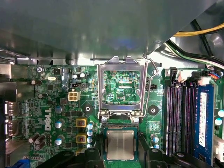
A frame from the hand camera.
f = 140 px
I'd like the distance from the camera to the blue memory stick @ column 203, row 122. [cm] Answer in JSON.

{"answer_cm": 13.5}

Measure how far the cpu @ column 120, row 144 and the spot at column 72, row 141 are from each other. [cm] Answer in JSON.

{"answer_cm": 5.7}

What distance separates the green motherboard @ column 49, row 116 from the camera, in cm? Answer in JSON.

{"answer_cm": 15.9}

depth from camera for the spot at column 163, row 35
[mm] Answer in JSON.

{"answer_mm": 78}

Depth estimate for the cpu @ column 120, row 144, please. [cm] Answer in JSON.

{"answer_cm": 15.1}

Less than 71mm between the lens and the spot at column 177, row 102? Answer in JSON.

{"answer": false}

